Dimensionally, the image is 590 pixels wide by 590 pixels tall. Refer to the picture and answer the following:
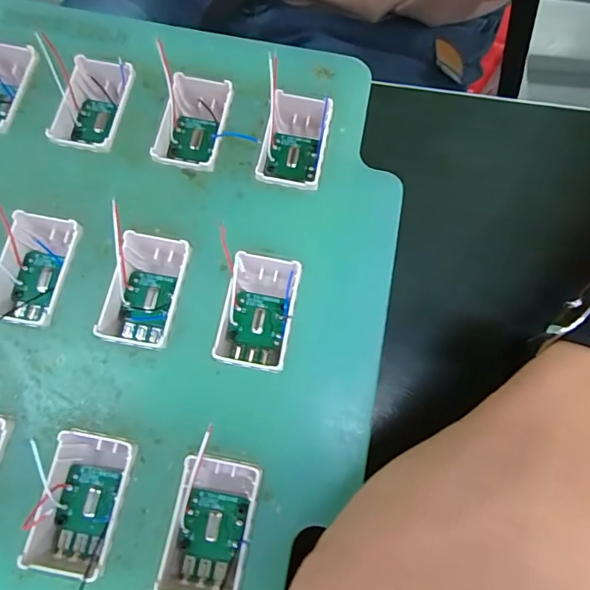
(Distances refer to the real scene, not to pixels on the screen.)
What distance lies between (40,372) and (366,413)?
85 mm

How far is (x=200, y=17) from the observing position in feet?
1.117

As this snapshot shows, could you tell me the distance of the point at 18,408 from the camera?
112mm

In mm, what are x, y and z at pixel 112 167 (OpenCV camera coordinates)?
(-55, -38, 133)

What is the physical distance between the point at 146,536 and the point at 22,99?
131 mm

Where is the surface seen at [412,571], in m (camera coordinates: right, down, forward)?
(0.020, 0.046, 0.074)

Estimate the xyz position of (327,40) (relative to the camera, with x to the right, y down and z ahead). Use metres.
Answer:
(0.024, -0.191, 0.334)

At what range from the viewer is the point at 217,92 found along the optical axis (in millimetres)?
145

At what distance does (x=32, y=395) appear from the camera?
113mm

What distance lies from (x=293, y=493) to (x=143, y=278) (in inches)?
2.88

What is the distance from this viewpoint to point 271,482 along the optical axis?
109 mm

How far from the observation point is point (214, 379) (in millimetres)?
115

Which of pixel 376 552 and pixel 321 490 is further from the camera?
pixel 321 490

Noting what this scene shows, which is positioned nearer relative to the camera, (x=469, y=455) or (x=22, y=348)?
(x=469, y=455)

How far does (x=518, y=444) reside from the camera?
3.30 inches

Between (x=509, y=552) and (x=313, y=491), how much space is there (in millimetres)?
47

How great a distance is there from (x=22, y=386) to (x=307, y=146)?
10.8 cm

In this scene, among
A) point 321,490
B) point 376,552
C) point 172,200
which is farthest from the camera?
point 172,200

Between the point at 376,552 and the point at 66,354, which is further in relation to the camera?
the point at 66,354

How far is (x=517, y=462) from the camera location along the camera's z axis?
8.1 cm

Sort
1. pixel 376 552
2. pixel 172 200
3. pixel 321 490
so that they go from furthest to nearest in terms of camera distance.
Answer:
pixel 172 200 > pixel 321 490 > pixel 376 552

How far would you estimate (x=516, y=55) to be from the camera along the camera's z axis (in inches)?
18.89

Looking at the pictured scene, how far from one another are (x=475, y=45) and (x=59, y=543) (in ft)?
1.399
